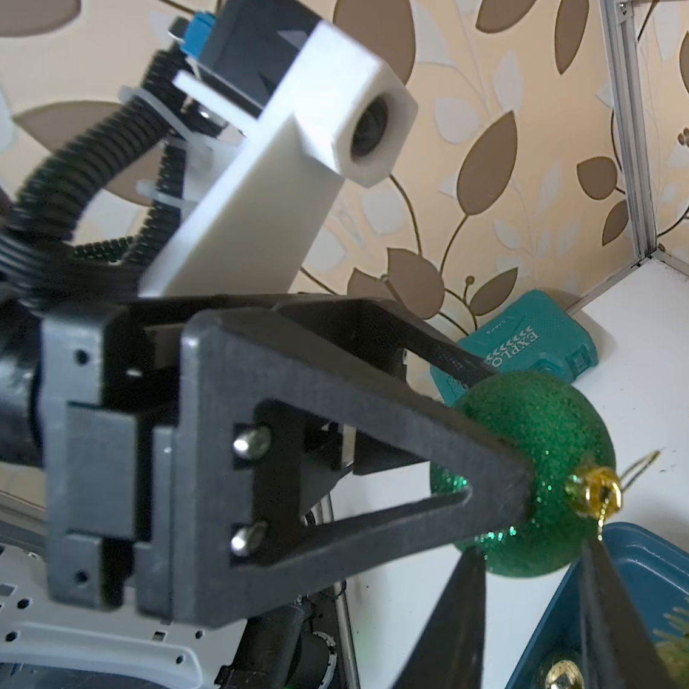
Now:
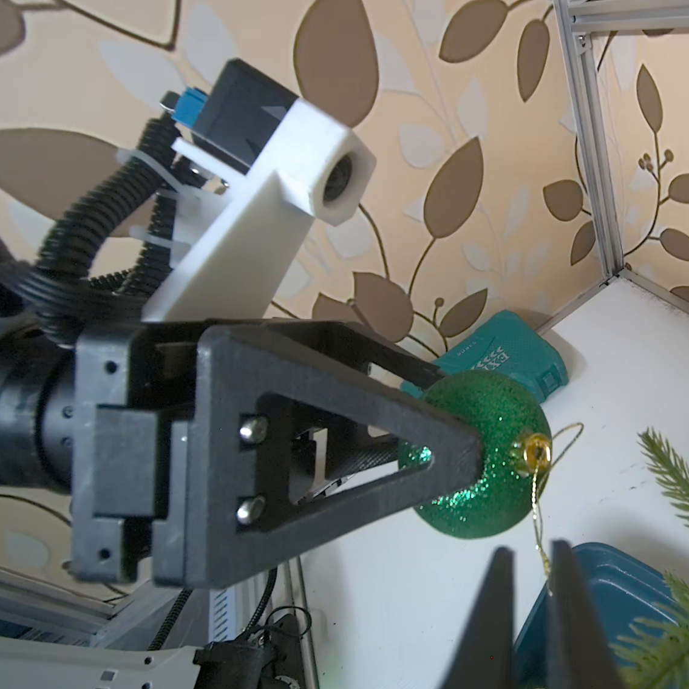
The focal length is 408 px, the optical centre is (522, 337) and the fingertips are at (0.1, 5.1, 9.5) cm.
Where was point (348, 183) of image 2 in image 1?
[382, 135]
